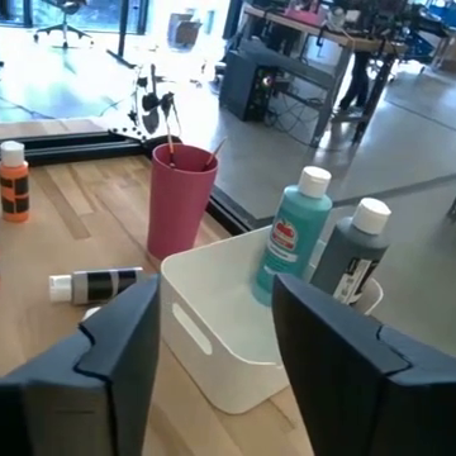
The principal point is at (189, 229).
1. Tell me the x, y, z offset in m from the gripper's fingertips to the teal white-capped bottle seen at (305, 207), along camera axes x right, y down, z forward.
(0.106, -0.035, 0.293)
